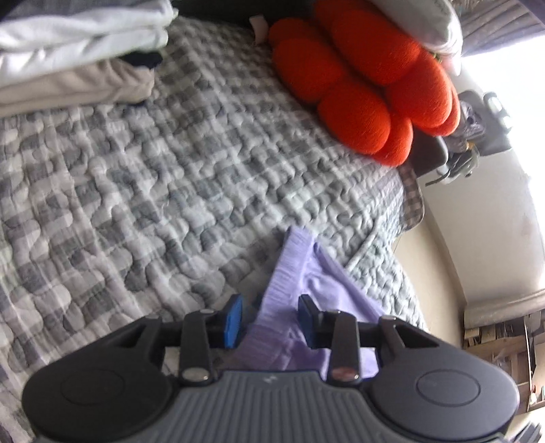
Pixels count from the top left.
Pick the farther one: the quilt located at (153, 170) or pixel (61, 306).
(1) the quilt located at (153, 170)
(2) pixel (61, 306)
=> 1
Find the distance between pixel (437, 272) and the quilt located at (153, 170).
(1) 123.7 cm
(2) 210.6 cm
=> 2
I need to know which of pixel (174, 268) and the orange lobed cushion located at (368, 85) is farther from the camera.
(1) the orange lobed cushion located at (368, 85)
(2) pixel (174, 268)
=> 1
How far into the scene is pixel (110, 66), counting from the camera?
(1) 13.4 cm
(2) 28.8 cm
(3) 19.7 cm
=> 1
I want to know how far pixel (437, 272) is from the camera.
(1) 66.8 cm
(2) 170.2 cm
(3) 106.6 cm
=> 2
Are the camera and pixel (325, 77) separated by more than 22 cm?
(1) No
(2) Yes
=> 2
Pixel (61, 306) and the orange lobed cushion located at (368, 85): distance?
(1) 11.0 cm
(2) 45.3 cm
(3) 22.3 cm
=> 2
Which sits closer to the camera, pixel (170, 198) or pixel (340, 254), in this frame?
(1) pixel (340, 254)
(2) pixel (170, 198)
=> 2
